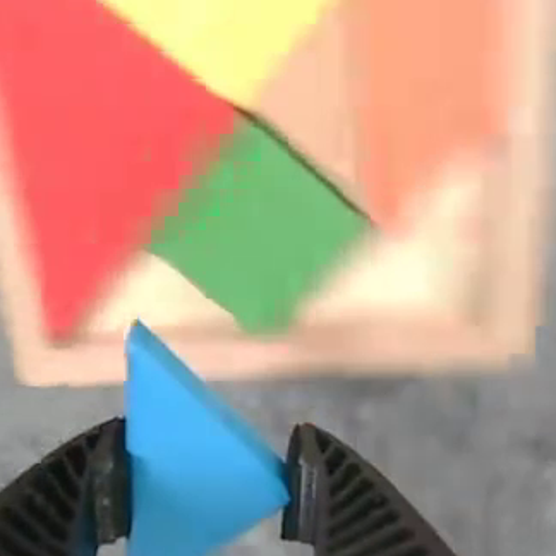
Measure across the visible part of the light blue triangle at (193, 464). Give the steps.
Physical size ≈ 2.4 cm
Opposite edges: (131, 465), (282, 464)
Size in pixels = sqrt((282 - 131)^2 + (465 - 464)^2) = 151 px
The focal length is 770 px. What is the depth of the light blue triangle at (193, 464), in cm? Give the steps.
Distance from the camera = focal length * physical size / size in pixels = 770 * 2.4 / 151 = 12.2 cm
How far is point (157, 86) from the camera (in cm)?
15.5
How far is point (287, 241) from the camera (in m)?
0.168
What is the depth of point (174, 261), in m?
0.171
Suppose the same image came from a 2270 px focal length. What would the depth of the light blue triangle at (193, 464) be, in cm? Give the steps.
Distance from the camera = focal length * physical size / size in pixels = 2270 * 2.4 / 151 = 36.1 cm
